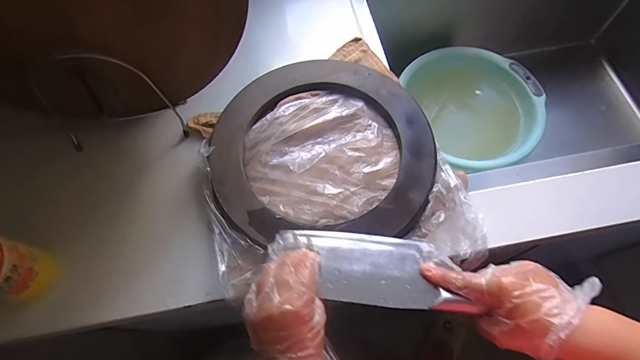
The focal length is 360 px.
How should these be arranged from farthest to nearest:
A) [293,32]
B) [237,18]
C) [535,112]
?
[293,32], [535,112], [237,18]

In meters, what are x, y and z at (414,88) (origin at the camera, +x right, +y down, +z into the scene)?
(0.214, -0.208, 0.822)

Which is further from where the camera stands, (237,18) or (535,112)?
(535,112)

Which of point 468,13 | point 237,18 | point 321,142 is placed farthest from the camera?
point 468,13

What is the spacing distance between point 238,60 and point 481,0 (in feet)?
1.801

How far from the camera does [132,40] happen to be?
0.381 metres

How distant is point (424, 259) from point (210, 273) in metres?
0.241

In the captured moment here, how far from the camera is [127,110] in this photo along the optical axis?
455 mm

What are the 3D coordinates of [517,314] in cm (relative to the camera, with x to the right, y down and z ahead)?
(17.8, 12.1, 32.6)

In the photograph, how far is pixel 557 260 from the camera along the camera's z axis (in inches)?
43.50

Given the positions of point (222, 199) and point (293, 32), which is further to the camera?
point (293, 32)

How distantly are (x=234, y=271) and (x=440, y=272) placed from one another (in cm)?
22.2

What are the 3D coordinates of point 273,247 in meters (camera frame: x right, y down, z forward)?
(-0.051, 0.075, 0.401)

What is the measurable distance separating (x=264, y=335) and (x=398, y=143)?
28.4 centimetres

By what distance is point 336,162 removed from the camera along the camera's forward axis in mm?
458

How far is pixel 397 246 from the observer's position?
0.401 meters

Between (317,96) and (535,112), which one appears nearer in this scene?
(317,96)

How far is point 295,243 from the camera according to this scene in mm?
397

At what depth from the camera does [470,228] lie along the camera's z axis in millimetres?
417

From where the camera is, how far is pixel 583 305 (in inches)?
12.60

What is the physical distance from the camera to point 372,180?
453 millimetres

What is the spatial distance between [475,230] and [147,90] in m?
0.419

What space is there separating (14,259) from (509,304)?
47.8 centimetres
